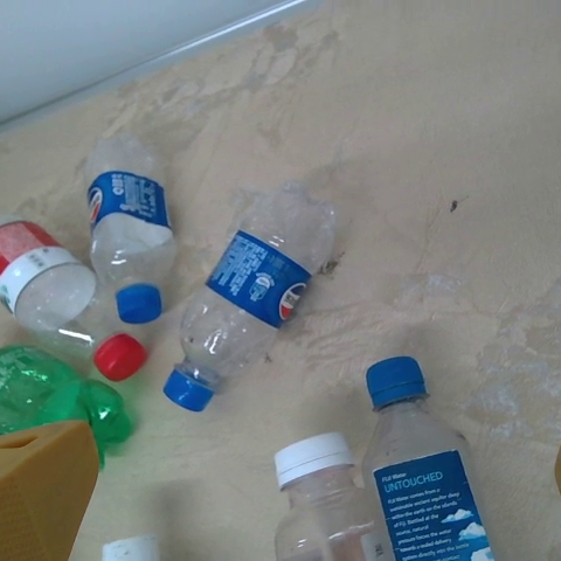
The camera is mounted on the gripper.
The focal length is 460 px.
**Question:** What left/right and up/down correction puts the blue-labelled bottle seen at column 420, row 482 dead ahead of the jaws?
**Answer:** right by 42 mm; down by 99 mm

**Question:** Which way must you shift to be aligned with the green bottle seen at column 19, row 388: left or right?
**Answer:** left

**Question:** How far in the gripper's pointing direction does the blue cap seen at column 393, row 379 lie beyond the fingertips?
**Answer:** 123 mm

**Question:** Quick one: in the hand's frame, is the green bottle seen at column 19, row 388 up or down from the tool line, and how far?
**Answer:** down by 129 mm

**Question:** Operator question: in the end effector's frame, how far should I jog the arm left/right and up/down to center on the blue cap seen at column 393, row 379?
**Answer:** right by 35 mm; down by 83 mm

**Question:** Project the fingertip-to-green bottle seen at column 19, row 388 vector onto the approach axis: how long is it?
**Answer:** 165 mm

